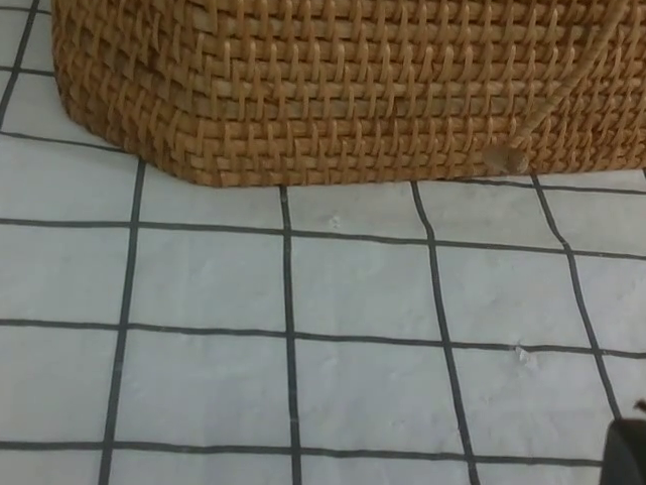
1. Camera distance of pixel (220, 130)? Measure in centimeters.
28.0 cm.
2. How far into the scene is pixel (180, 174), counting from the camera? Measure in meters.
0.294 m.
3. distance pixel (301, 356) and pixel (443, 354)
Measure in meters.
0.043 m.
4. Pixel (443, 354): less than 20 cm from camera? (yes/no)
No.
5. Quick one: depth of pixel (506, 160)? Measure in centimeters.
32.4 cm.
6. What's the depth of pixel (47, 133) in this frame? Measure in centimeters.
30.0 cm.
